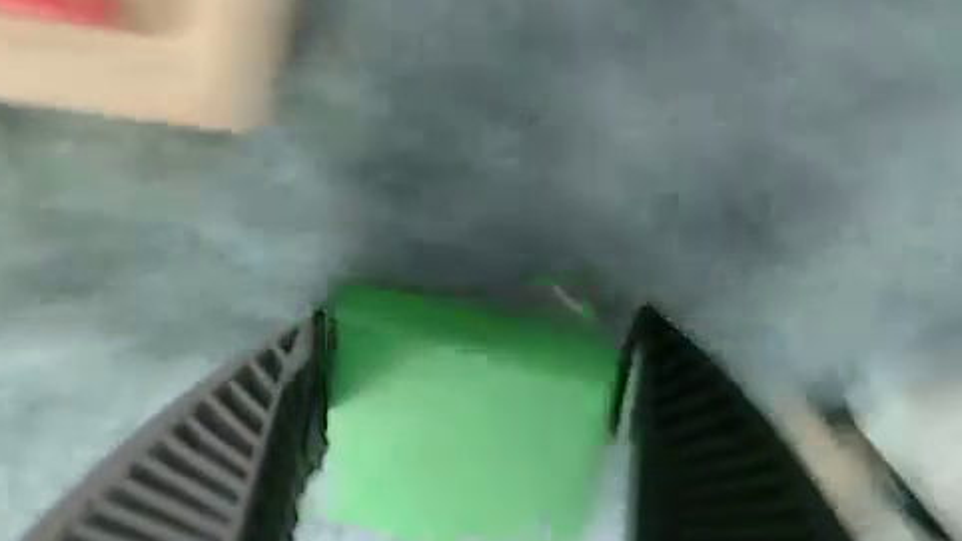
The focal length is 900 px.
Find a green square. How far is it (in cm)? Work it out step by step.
Location: (474, 404)
Opposite edges: (330, 412), (610, 438)
Span in pixels = sqrt((610 - 330)**2 + (438 - 412)**2) = 281 px
Actual span ~ 3.7 cm
Distance from the camera = focal length * actual span / span in pixels = 900 * 3.7 / 281 = 11.9 cm
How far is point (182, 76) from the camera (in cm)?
9.4
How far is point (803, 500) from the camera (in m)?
0.090
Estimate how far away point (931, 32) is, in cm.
11.3
